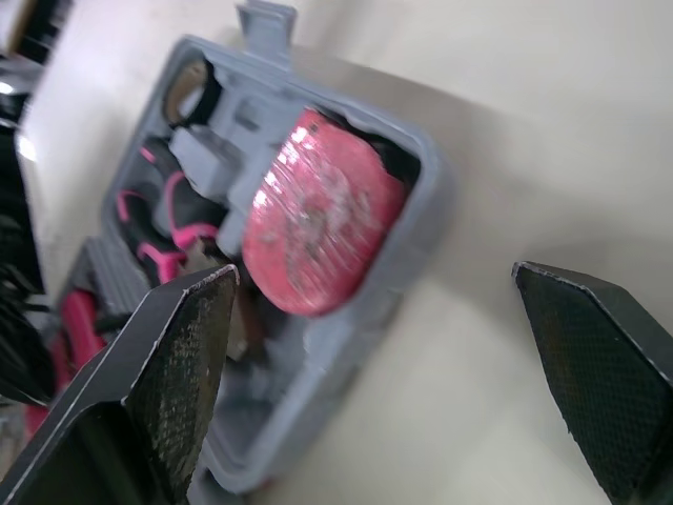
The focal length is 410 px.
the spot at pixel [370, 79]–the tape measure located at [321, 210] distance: 0.05 metres
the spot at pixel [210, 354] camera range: 0.08 metres
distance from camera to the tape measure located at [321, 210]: 0.11 metres
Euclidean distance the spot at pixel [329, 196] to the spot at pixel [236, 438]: 0.08 metres
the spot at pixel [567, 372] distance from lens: 0.08 metres
